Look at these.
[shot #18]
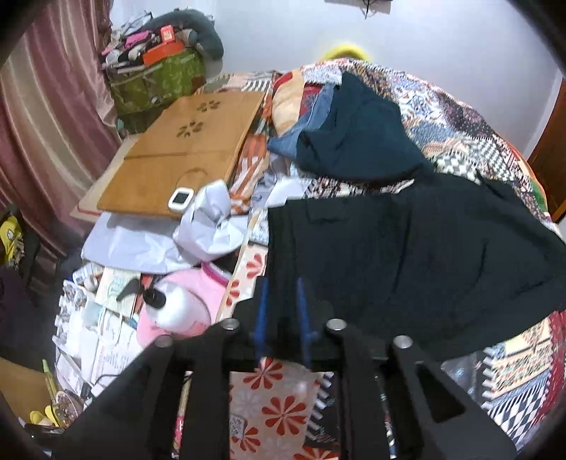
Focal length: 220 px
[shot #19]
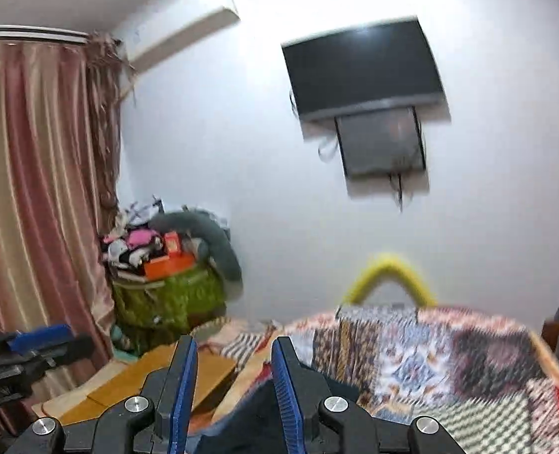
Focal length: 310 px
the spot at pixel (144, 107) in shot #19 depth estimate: 74.9in.
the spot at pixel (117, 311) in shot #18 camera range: 12.9in.
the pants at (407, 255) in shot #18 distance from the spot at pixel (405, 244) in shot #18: 0.6in.
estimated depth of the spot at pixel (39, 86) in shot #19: 52.1in.
